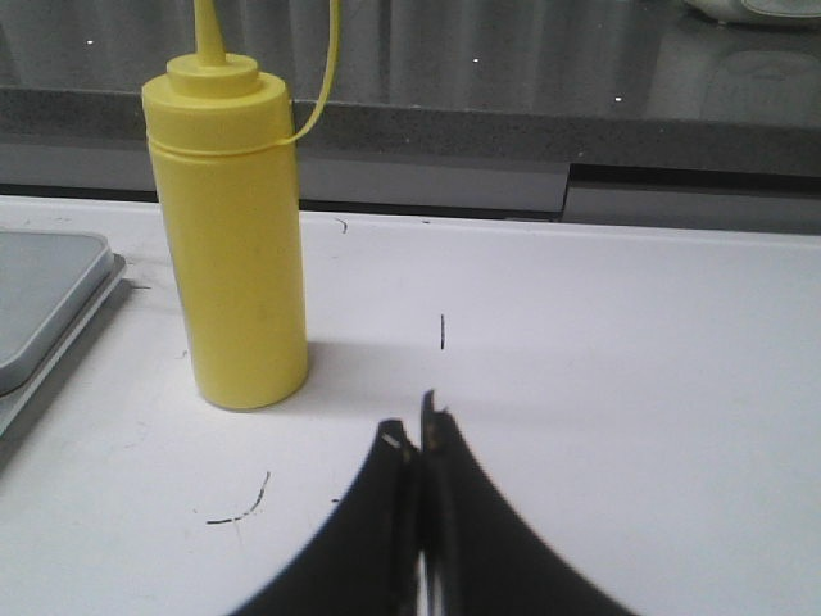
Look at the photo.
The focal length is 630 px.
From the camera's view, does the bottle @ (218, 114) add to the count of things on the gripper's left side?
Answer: Yes
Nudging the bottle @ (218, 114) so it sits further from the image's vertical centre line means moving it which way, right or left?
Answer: Left
